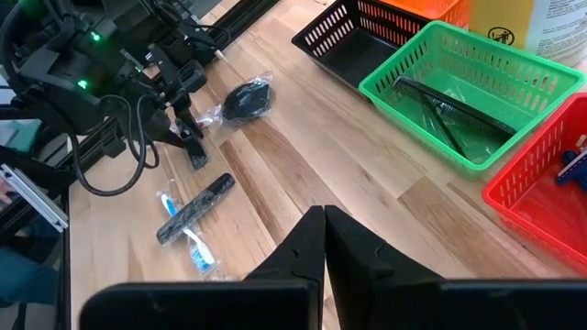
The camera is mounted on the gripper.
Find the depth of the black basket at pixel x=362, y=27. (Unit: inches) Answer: 17.3 in
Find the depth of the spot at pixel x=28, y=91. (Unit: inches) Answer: 11.1 in
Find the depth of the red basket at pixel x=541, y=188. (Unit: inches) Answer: 9.8 in
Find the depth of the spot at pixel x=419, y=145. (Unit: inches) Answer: 12.6 in
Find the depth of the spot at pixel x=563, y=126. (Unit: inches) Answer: 9.1 in
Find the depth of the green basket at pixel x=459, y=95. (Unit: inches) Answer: 12.7 in
